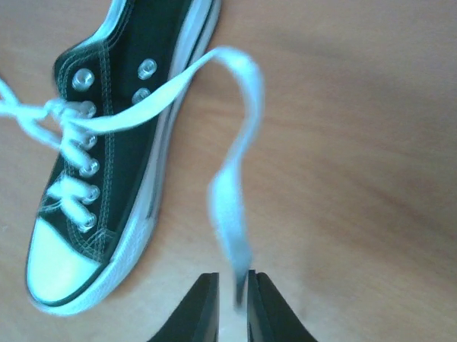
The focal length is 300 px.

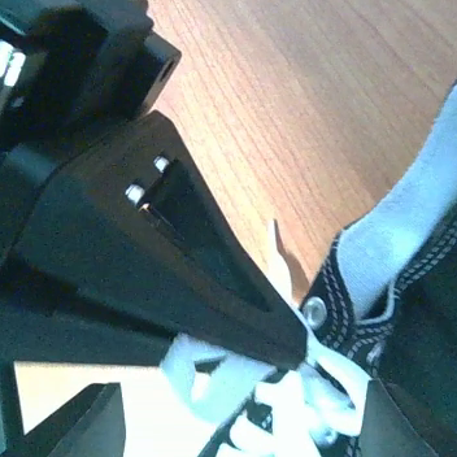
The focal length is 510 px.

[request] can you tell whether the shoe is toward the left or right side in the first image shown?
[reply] left
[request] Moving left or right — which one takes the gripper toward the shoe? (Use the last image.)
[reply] right
